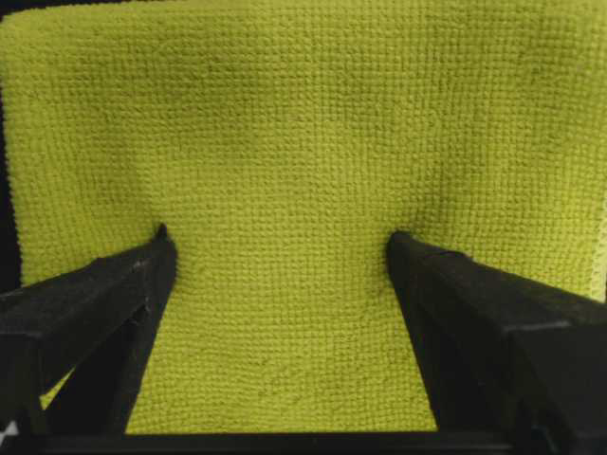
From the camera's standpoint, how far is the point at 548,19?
14.9cm

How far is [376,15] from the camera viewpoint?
147 millimetres

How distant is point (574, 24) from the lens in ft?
0.486

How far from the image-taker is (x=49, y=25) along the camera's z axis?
15.1cm

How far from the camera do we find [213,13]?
146 millimetres

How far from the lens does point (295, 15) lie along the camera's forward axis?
0.146 meters

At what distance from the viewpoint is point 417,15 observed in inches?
5.82

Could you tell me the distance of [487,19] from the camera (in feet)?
0.490
